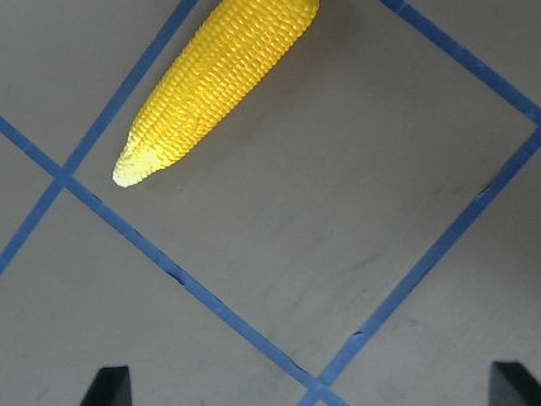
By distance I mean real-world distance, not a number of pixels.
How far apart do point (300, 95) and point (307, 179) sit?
0.057m

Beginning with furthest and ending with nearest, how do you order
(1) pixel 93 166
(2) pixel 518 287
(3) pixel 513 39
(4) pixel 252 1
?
(1) pixel 93 166
(2) pixel 518 287
(3) pixel 513 39
(4) pixel 252 1

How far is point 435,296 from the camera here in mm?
405

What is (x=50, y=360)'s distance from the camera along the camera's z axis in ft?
1.481

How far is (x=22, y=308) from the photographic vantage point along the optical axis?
0.448m

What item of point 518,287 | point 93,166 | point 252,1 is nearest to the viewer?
point 252,1

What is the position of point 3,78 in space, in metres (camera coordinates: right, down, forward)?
(-0.196, -0.091, 0.421)

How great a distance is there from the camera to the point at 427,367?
414 mm

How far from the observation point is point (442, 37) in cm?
37.7

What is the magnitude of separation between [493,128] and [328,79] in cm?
11.2

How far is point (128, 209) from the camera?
424 mm

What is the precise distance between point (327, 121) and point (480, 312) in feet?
0.542

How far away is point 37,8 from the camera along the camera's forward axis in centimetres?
40.9

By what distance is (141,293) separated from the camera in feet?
1.421

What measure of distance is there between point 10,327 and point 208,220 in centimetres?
17.8

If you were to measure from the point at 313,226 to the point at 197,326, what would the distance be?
113 millimetres

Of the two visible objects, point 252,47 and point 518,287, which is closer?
point 252,47

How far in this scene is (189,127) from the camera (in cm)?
37.0

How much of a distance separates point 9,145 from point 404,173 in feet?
0.938

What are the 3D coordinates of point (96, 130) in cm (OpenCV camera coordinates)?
(-12.5, -5.3, 41.8)

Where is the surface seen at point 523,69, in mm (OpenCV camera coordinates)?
(163, -86, 374)

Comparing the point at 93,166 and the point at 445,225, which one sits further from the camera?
the point at 93,166

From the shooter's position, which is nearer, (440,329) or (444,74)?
(444,74)
